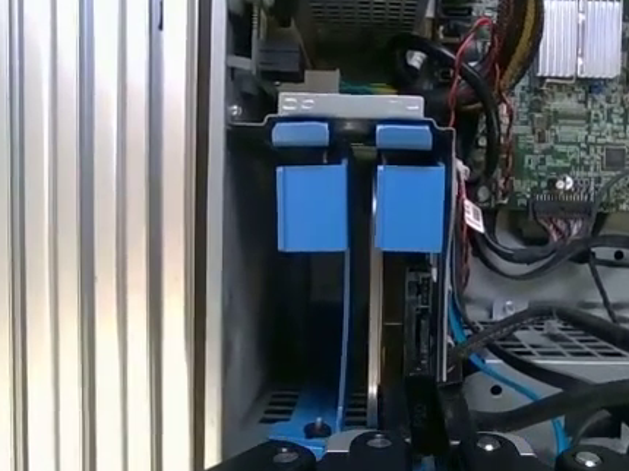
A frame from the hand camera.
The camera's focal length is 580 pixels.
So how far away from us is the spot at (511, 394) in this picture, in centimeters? ~22.2 centimeters.
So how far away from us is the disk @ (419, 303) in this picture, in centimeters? ~18.2 centimeters.
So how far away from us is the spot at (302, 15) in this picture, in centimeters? ~22.3 centimeters.
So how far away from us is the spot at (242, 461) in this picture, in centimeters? ~10.1 centimeters.
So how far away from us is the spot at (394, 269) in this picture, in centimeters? ~18.2 centimeters.
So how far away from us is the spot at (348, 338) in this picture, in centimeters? ~21.5 centimeters.
